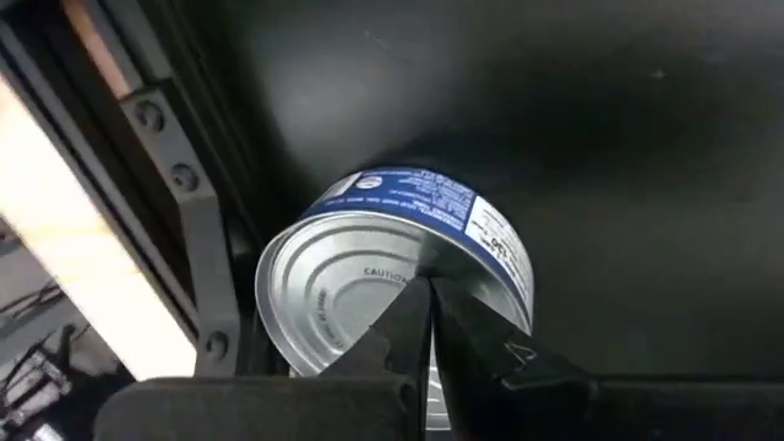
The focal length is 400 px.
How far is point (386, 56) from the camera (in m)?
0.107
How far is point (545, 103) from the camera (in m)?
0.100
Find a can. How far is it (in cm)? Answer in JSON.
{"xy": [398, 222], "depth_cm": 9.8}
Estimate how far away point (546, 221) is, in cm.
11.7
